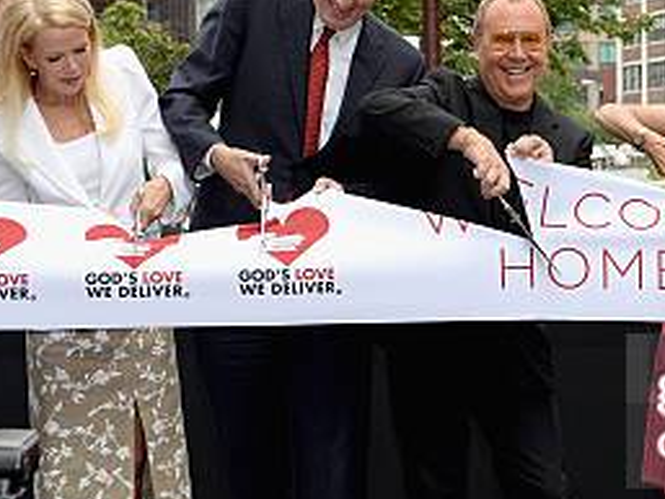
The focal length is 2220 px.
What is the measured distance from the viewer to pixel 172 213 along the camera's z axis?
554 centimetres

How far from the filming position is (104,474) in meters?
5.41

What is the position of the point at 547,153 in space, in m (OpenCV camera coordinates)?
(0.51, -0.23, 5.25)

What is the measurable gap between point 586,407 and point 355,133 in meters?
2.17

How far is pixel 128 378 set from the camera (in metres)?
5.47

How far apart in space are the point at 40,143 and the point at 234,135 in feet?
1.60

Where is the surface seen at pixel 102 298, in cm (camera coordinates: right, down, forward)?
(-55, 12, 532)

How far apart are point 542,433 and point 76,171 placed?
131cm

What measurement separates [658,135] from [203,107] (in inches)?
44.8

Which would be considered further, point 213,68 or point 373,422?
point 373,422

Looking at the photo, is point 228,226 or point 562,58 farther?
point 562,58

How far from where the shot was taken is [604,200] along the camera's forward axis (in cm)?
533

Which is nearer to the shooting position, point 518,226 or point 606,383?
point 518,226

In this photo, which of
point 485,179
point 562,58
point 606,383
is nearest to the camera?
point 485,179

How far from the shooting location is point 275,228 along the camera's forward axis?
5.38m

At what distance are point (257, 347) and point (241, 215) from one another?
0.34 metres

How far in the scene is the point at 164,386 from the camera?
18.2 feet

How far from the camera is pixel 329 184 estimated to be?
5403mm

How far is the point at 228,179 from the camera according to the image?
17.6 feet

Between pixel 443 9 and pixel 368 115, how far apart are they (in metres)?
26.0

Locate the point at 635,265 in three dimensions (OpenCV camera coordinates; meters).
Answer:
(0.73, 0.04, 5.32)

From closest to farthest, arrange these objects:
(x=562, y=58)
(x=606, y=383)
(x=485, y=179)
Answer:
(x=485, y=179) < (x=606, y=383) < (x=562, y=58)

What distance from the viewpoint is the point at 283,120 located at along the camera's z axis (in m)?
5.58
